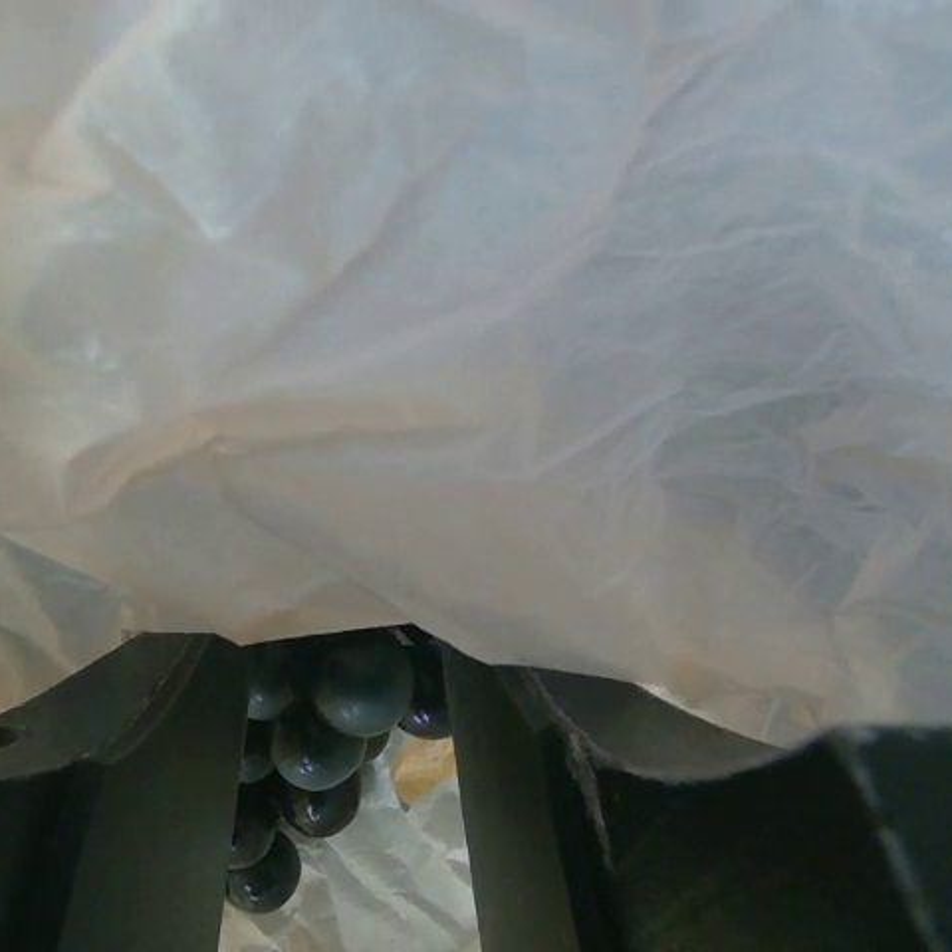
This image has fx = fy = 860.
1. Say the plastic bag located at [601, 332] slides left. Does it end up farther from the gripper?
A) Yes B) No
B) No
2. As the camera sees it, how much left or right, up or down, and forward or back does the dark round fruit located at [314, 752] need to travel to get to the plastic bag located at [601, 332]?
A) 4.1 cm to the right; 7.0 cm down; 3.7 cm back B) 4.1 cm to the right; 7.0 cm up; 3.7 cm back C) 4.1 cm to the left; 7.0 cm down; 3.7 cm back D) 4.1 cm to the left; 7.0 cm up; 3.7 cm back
B) 4.1 cm to the right; 7.0 cm up; 3.7 cm back
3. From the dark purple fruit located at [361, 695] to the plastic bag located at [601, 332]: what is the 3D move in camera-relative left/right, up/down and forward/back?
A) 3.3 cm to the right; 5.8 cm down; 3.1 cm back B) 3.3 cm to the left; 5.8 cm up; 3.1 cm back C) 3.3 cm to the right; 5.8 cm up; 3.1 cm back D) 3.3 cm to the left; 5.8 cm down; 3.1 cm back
C) 3.3 cm to the right; 5.8 cm up; 3.1 cm back
